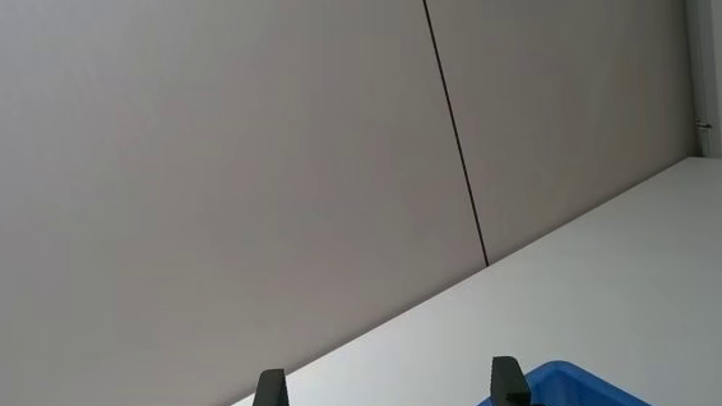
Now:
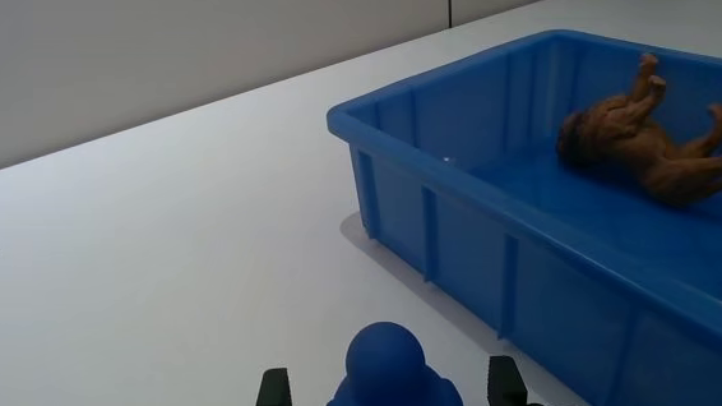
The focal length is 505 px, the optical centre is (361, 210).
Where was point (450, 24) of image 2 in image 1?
[486, 262]
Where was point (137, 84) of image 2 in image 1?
[210, 381]
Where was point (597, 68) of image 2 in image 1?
out of view
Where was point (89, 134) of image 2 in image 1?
out of view
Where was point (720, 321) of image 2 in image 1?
on the gripper
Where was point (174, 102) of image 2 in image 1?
[242, 388]
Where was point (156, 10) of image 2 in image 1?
[223, 320]
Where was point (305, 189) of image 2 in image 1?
out of view
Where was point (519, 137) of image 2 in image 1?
out of view
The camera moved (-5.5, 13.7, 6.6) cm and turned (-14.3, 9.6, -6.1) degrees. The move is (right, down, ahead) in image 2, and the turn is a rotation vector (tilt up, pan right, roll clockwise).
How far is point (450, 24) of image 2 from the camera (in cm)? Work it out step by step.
Match in image 1: (486, 262)
Lens distortion: small
Without the rotation = (486, 262) rotated by (14.3, -9.6, 6.1) degrees = (400, 144)
Shift in y = 144 - 24 = 120 px
Pixels from centre = 144 - 210 = -66 px
Depth = (focal length × move down - pixels from centre × move ahead) / shift = (505 × 13.7 - (-66) × 6.6) / 120 = (6918.5 - (-435.6)) / 120 = 7354.1 / 120 = 61.3 cm
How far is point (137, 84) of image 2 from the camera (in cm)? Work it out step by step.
Match in image 1: (210, 381)
Lens distortion: small
Without the rotation = (210, 381) rotated by (14.3, -9.6, 6.1) degrees = (110, 234)
Shift in y = 234 - 84 = 150 px
Pixels from centre = 234 - 210 = 24 px
Depth = (focal length × move down - pixels from centre × move ahead) / shift = (505 × 13.7 - 24 × 6.6) / 150 = (6918.5 - 158.4) / 150 = 6760.1 / 150 = 45.1 cm
